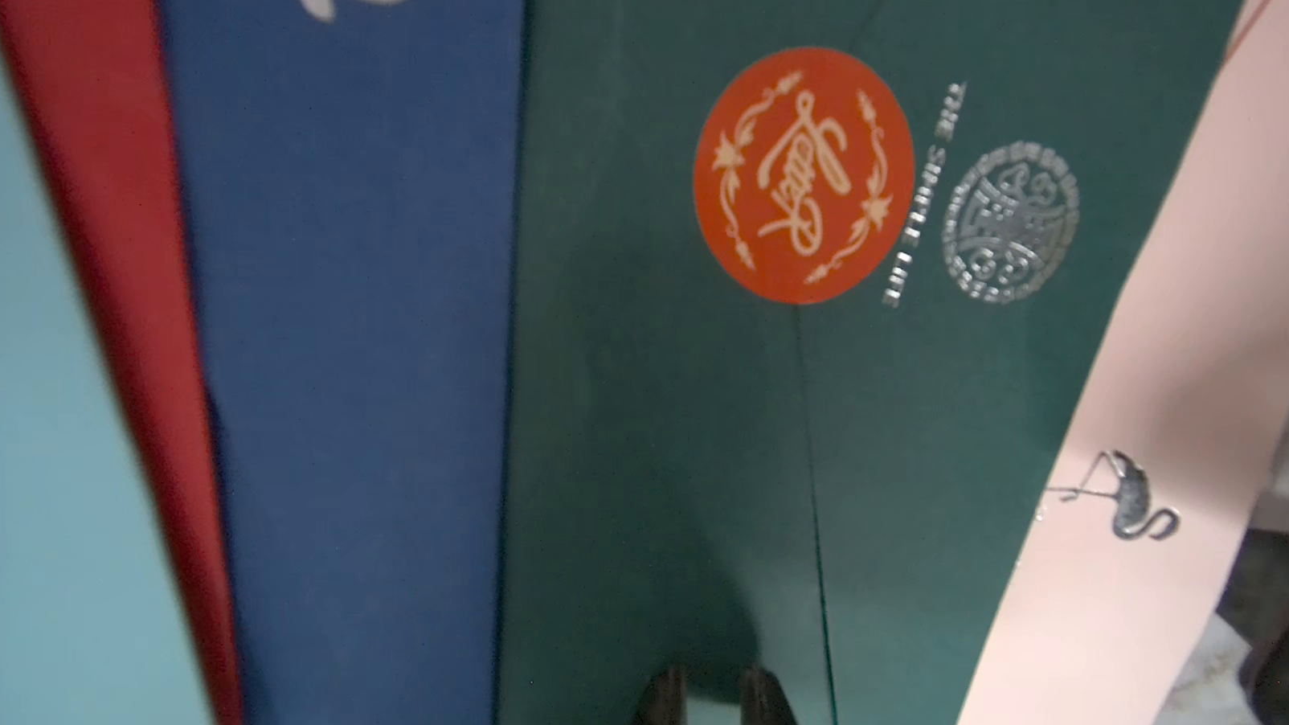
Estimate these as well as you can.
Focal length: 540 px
Operator: I'm curious, which is larger in real life, the silver stamp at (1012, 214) or the orange round seal? Answer in JSON.
Robot: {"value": "orange round seal"}
Operator: Should the silver stamp go left or right if it is to be horizontally centred in this photo? Answer in JSON.
Robot: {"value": "left"}
Operator: in the frame, does the silver stamp sit left or right of the dark green envelope? Answer in JSON.
Robot: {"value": "right"}
Operator: Which direction, right or left, gets the orange round seal over to the silver stamp? Answer in JSON.
Robot: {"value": "right"}
Operator: Up or down in the image: which way must the dark green envelope move to reach the silver stamp? Answer in JSON.
Robot: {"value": "up"}
Operator: In this photo, which way must the dark green envelope travel vertically to reach the orange round seal: up or down? Answer in JSON.
Robot: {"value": "up"}
